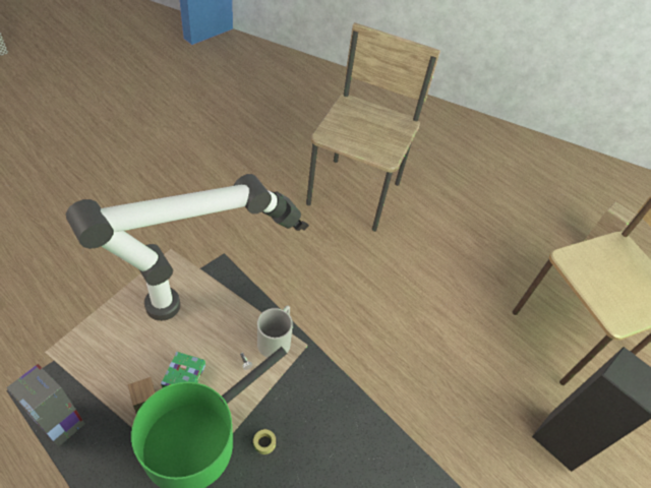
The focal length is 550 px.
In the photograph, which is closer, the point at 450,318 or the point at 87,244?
the point at 87,244

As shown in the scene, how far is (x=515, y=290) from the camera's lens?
2.746 metres

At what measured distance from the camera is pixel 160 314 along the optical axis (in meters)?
1.375

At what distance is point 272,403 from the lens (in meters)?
1.298

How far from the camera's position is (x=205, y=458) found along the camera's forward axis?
1.201 meters

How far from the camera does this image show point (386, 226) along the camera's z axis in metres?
2.922

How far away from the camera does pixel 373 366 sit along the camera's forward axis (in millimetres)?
2409

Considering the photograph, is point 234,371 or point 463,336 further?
point 463,336

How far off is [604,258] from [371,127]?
1.199m

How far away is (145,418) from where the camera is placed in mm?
1182

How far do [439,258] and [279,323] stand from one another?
160.1 centimetres

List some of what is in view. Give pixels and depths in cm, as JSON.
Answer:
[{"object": "box", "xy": [183, 369], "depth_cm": 129.4}, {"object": "block", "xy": [140, 392], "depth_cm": 122.0}]

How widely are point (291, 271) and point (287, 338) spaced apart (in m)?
1.369

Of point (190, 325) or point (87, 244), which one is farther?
point (190, 325)

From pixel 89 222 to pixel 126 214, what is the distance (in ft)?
0.262

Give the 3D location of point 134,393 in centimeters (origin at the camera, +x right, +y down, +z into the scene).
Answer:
(-42.1, 33.1, 121.7)

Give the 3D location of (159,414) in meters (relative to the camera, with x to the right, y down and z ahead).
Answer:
(-0.371, 0.380, 1.233)

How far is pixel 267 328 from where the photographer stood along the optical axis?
1.400 meters
